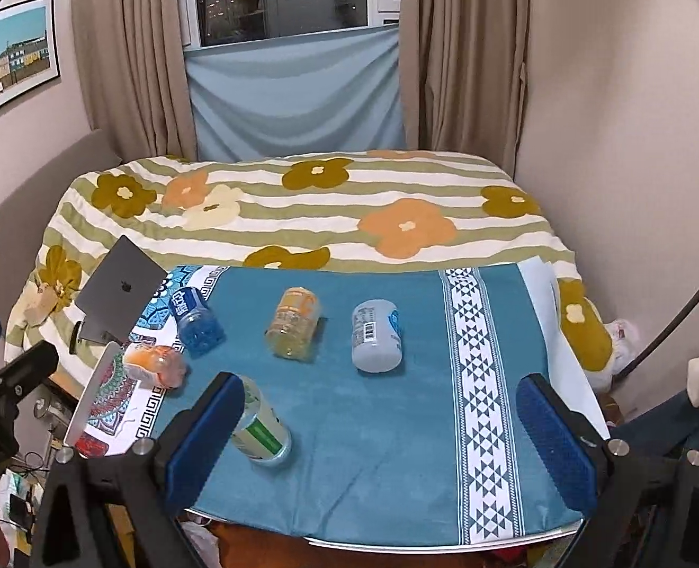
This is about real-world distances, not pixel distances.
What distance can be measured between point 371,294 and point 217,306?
0.835ft

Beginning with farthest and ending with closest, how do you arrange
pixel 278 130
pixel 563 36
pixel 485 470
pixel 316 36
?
pixel 278 130 → pixel 316 36 → pixel 563 36 → pixel 485 470

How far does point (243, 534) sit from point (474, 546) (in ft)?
0.830

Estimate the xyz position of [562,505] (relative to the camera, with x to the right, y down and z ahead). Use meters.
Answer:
(0.228, 0.247, 0.239)

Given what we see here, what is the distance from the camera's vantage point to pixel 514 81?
107.4 cm

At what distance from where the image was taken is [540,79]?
95.3cm

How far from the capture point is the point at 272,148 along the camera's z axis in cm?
158.3

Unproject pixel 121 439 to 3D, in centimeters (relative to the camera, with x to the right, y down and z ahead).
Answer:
(-32.6, 21.4, 33.5)

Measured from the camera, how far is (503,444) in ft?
1.023

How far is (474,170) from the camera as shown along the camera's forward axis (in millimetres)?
1192

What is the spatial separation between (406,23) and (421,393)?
4.536ft

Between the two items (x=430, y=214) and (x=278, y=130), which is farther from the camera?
(x=278, y=130)

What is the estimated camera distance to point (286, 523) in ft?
0.885

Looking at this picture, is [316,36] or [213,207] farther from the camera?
[316,36]

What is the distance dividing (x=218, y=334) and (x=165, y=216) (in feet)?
2.967

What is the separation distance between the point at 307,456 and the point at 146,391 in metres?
0.264

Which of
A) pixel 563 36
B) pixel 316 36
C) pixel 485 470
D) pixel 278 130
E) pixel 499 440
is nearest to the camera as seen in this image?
pixel 485 470

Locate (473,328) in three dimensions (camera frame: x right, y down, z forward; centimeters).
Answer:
(17.6, 6.4, 43.9)

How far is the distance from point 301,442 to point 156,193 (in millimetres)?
1306

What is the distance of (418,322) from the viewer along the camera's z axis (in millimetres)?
457

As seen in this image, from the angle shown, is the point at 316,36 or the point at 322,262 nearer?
the point at 322,262

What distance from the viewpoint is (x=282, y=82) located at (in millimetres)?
1348

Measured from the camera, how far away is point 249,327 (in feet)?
1.557
